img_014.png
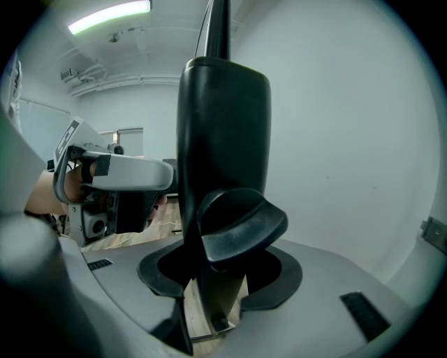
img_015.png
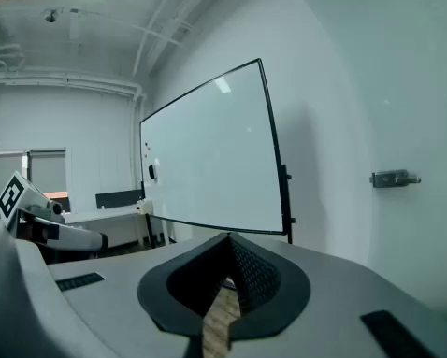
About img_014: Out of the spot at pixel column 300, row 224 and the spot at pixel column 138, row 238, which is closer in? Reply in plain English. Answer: The spot at pixel column 300, row 224, by the look of it.
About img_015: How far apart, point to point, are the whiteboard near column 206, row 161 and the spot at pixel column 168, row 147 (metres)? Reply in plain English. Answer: Looks like 0.381 m.
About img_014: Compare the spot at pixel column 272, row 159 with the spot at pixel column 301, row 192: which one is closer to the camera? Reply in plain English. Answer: The spot at pixel column 301, row 192, it seems.
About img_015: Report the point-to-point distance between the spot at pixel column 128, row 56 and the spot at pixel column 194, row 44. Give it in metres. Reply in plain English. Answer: It comes to 1.557 m.
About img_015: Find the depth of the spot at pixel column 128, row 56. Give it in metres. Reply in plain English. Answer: Maybe 1.853 m.
